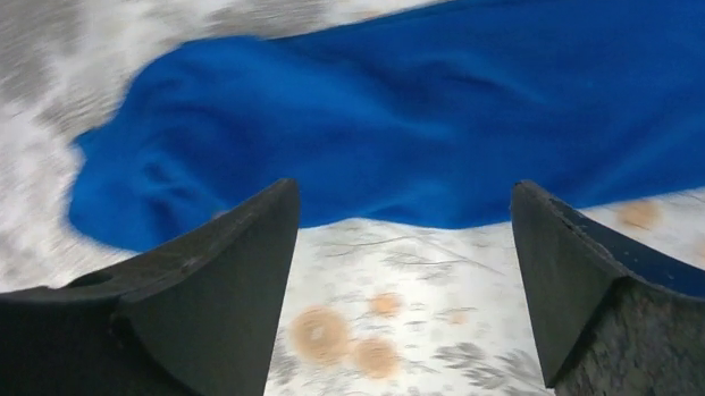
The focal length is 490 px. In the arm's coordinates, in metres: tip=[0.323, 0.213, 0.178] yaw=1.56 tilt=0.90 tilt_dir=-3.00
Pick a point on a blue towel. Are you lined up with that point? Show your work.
Blue towel: pixel (661, 69)
Where the gripper would land if it went straight down: (458, 157)
Gap right in the image ≈ 0.123 m
Gap up in the image ≈ 0.053 m
Image right, in the arm's axes = (cos(yaw), sin(yaw)) = (cos(1.56), sin(1.56)) = (0.011, 1.000)
Image up, in the arm's axes = (-sin(yaw), cos(yaw)) = (-1.000, 0.011)
Move = gap right × image right + gap up × image up = 0.123 × (0.011, 1.000) + 0.053 × (-1.000, 0.011) = (-0.052, 0.124) m
Target = tip + move = (0.323, 0.213) + (-0.052, 0.124) = (0.271, 0.337) m
Distance to move = √((-0.052)² + 0.124²) = 0.134 m
Lined up (within 0.02 m)? 0.134 ≥ 0.02, so no
